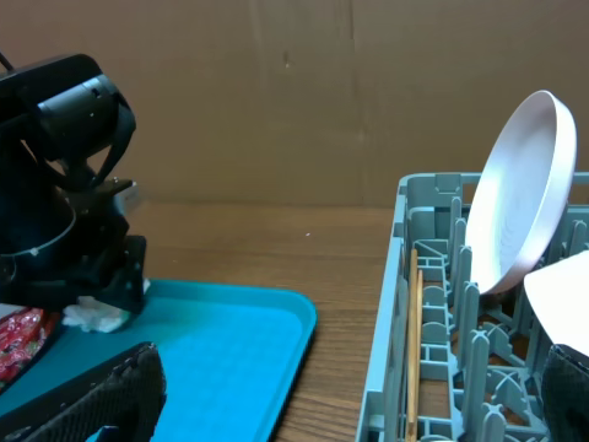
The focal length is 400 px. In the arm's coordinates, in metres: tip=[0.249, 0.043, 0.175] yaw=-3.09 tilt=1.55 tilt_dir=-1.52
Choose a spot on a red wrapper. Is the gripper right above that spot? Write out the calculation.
Red wrapper: at (1, 348)
Spot straight below the gripper: below the image
Error right in the image ≈ -0.321 m
Error up in the image ≈ 0.196 m
Image right, in the arm's axes = (cos(yaw), sin(yaw)) = (cos(-3.09), sin(-3.09)) = (-0.999, -0.052)
Image up, in the arm's axes = (-sin(yaw), cos(yaw)) = (0.052, -0.999)
Move = error right * image right + error up * image up = -0.321 * (-0.999, -0.052) + 0.196 * (0.052, -0.999) = (0.331, -0.179) m
Target = tip + move = (0.249, 0.043) + (0.331, -0.179) = (0.580, -0.136) m
Distance to move = sqrt(0.331^2 + (-0.179)^2) = 0.376 m
Lined up (within 0.02 m)? 0.376 >= 0.02, so no
